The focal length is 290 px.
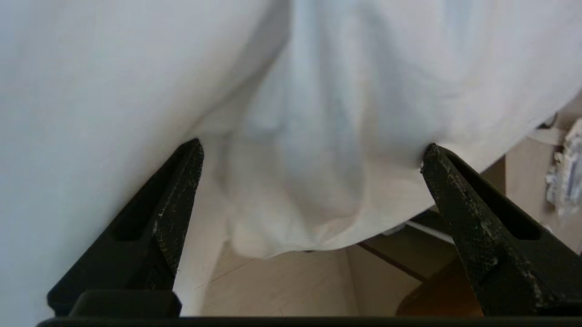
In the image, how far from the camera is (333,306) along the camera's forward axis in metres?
1.058

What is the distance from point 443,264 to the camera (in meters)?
0.769

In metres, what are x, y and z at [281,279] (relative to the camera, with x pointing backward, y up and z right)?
(-0.921, -0.365, -0.033)

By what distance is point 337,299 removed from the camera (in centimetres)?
106.1

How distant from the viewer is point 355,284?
1.066 meters

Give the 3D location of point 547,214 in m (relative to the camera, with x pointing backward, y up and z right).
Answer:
(-0.537, -0.093, 0.473)

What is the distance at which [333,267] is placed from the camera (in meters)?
1.019

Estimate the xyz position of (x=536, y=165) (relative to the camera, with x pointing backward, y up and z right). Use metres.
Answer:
(-0.487, -0.002, 0.412)

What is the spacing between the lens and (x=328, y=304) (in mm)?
1045

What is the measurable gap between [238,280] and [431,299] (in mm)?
511

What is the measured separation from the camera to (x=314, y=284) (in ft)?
3.259

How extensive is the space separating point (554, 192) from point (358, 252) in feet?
1.856

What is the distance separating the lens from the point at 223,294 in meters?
0.833

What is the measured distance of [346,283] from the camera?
106.8 cm

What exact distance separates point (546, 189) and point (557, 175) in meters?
0.029

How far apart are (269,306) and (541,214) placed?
74.5cm

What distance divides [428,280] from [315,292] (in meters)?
0.403
